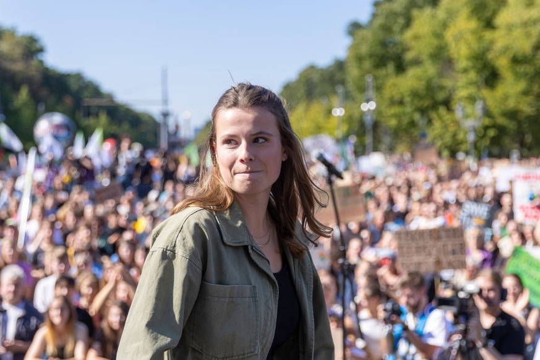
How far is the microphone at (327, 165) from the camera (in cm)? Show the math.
Edge pixels: (317, 153), (342, 179)
True size across the view: about 23.0 cm
Apparent size = sqrt((342 - 317)^2 + (179 - 153)^2) = 36 px
Focal length: about 760 px
Distance from the camera = focal length * true size / apparent size = 760 * 23.0 / 36 = 485.6 cm
